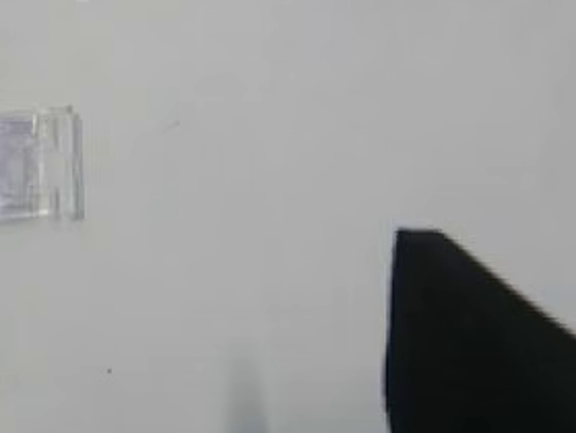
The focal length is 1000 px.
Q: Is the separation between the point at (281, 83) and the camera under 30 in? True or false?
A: True
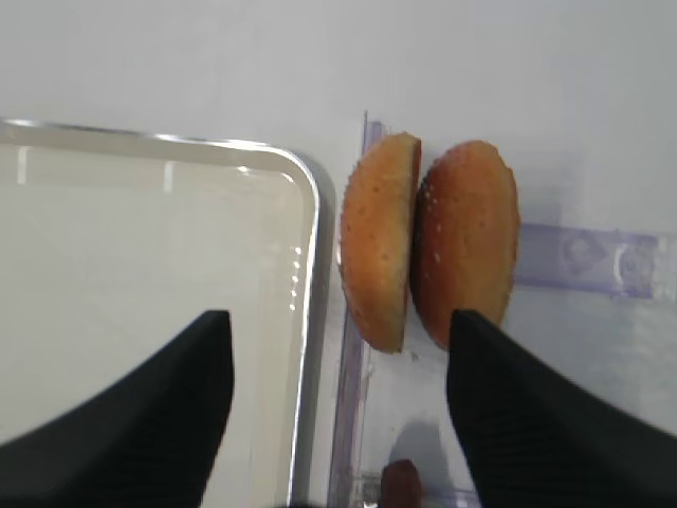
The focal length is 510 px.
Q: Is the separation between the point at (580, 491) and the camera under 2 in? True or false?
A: False
